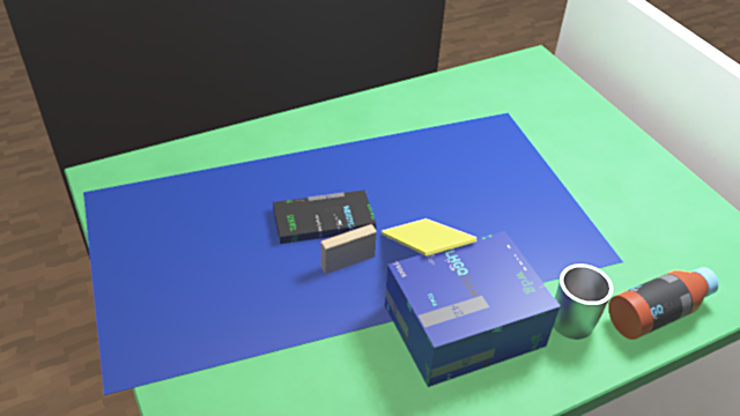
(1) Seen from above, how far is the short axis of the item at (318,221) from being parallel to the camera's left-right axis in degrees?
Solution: Roughly 75°.
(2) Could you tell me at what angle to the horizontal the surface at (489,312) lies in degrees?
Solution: Roughly 0°.
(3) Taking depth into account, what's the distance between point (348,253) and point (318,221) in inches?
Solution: Roughly 2.6 inches.
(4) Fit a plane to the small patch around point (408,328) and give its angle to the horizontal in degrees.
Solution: Roughly 90°.
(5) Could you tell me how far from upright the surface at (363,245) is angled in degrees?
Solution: Roughly 0°.
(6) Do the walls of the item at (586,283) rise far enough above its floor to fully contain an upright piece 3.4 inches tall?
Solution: No.
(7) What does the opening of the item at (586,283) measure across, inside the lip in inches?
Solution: Roughly 1.8 inches.
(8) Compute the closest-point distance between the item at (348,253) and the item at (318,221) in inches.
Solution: Roughly 1.1 inches.
